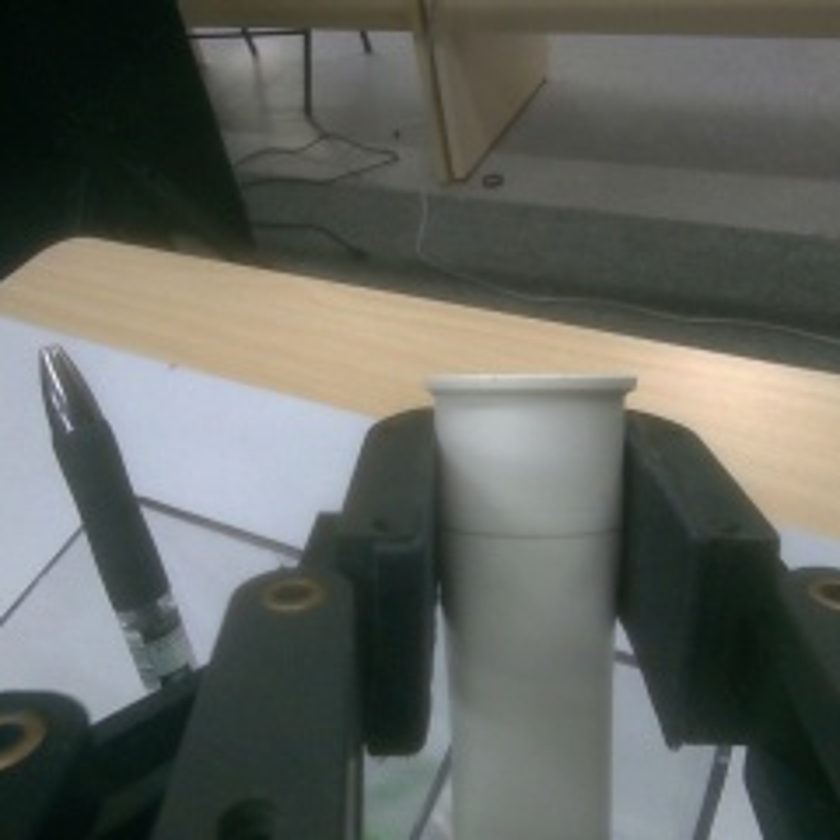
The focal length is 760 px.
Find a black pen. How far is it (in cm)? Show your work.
Position in the image: (85, 446)
Edges: (85, 524), (137, 504)
Apparent size = √((137 - 85)² + (524 - 504)²) = 56 px
Actual size ≈ 1.0 cm
Distance from the camera = focal length × actual size / apparent size = 760 × 1.0 / 56 = 13.6 cm
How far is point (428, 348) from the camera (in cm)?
37.3
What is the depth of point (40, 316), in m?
0.44
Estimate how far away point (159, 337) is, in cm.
40.7
